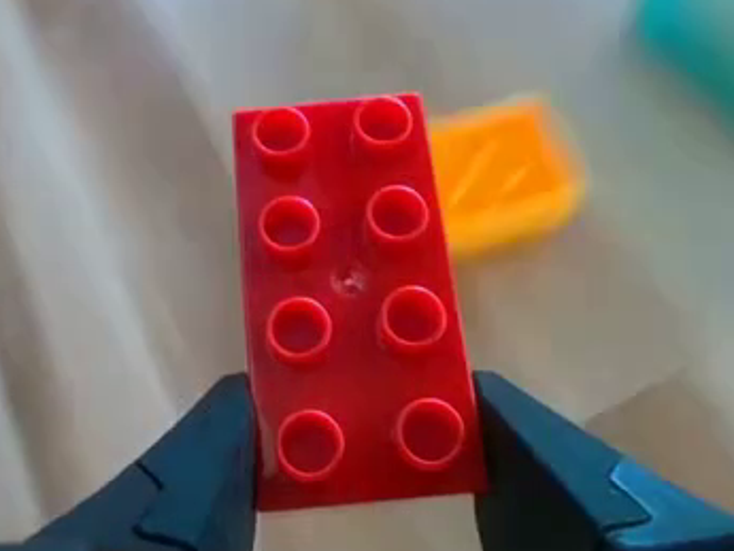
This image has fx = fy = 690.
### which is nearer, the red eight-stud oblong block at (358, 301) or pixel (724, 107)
the red eight-stud oblong block at (358, 301)

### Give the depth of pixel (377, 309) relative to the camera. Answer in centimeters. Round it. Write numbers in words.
ten centimetres

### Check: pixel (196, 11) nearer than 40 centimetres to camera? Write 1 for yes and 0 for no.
1

